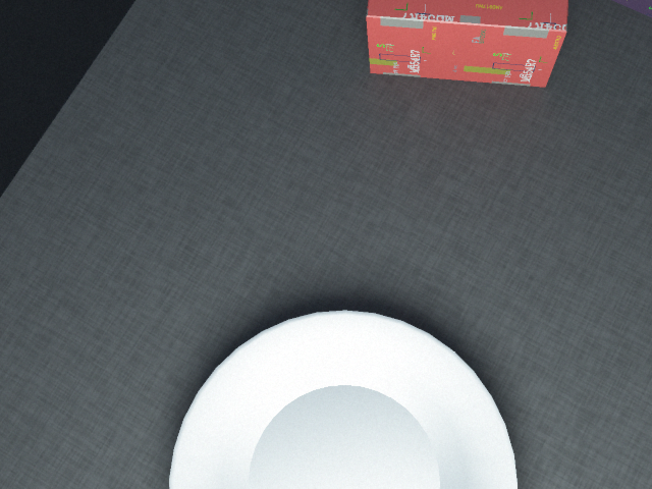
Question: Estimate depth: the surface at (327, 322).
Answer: That's 20.7 inches.

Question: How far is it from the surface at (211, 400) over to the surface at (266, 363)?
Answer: 1.6 inches or so.

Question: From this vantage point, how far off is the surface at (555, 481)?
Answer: The camera is 20.1 inches from the surface at (555, 481).

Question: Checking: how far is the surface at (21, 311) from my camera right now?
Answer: Looks like 22.4 inches.

